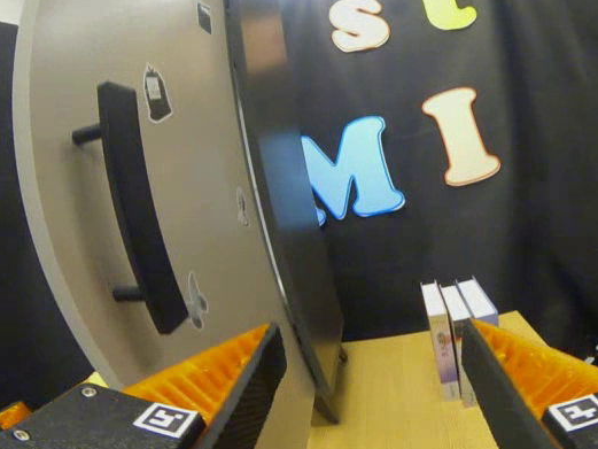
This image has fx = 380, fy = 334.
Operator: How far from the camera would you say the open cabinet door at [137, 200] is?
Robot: 190mm.
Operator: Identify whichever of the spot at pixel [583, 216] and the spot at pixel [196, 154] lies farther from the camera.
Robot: The spot at pixel [583, 216].
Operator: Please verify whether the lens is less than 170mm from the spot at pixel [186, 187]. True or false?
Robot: False.
